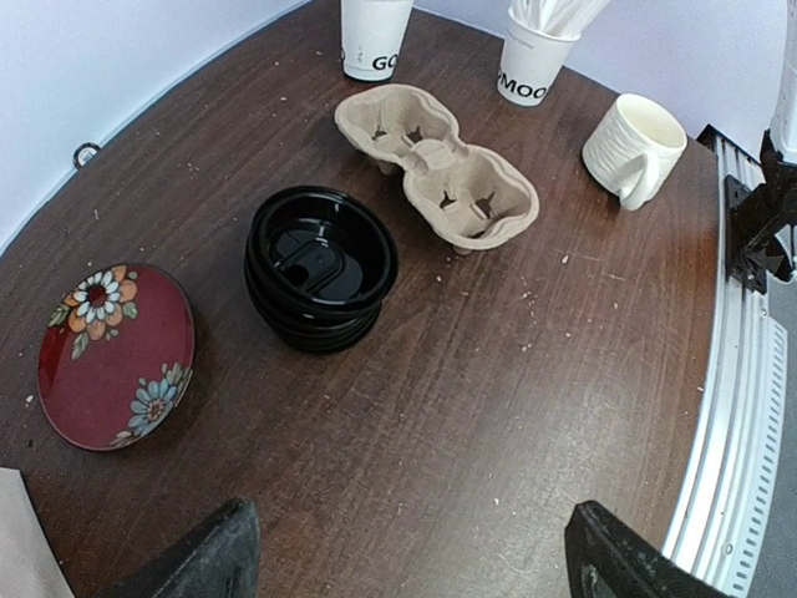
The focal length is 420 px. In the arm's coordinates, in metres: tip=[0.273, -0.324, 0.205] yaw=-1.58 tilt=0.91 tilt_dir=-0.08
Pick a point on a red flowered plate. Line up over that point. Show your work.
Red flowered plate: pixel (117, 348)
Spot straight below the gripper: (389, 519)
Error right in the image ≈ -0.224 m
Error up in the image ≈ 0.107 m
Image right, in the arm's axes = (cos(yaw), sin(yaw)) = (cos(-1.58), sin(-1.58)) = (-0.009, -1.000)
Image up, in the arm's axes = (-sin(yaw), cos(yaw)) = (1.000, -0.009)
Move = error right × image right + error up × image up = -0.224 × (-0.009, -1.000) + 0.107 × (1.000, -0.009) = (0.109, 0.223) m
Goal = tip + move = (0.273, -0.324) + (0.109, 0.223) = (0.382, -0.101) m
Length of the move = √(0.109² + 0.223²) = 0.248 m
Already lined up (within 0.02 m)? 0.248 ≥ 0.02, so no
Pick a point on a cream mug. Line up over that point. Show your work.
Cream mug: pixel (631, 152)
Spot straight below the gripper: (389, 519)
Error right in the image ≈ 0.232 m
Error up in the image ≈ 0.316 m
Image right, in the arm's axes = (cos(yaw), sin(yaw)) = (cos(-1.58), sin(-1.58)) = (-0.009, -1.000)
Image up, in the arm's axes = (-sin(yaw), cos(yaw)) = (1.000, -0.009)
Move = error right × image right + error up × image up = 0.232 × (-0.009, -1.000) + 0.316 × (1.000, -0.009) = (0.314, -0.235) m
Goal = tip + move = (0.273, -0.324) + (0.314, -0.235) = (0.587, -0.559) m
Length of the move = √(0.314² + (-0.235)²) = 0.392 m
Already lined up (within 0.02 m)? 0.392 ≥ 0.02, so no
